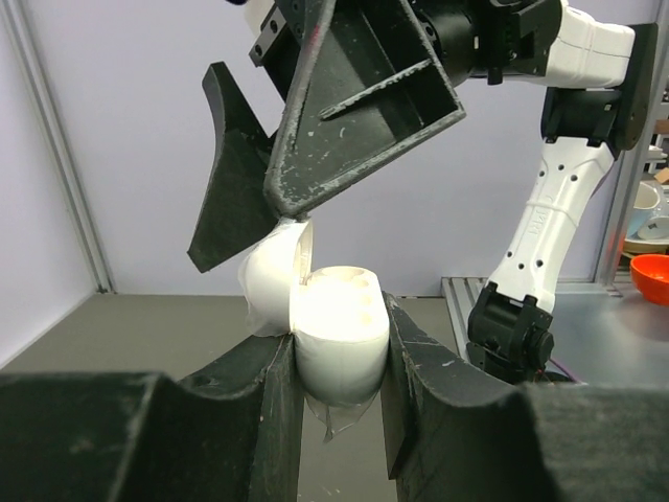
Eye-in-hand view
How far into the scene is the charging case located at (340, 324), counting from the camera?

10.3 centimetres

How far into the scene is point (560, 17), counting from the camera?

27.0 centimetres

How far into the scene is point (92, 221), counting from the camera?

83.7 centimetres

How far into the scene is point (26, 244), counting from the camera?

70.9 centimetres

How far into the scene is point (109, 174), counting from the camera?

79.3 centimetres

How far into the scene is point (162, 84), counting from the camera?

71.3 centimetres

